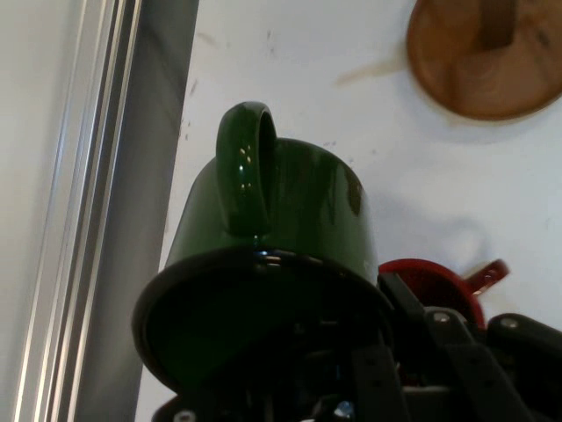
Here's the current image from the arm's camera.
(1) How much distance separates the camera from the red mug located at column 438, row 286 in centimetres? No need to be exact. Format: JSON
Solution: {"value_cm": 41}
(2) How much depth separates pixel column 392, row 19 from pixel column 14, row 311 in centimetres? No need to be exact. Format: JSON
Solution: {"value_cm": 9}
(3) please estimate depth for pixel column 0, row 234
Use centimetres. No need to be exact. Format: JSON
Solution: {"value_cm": 62}
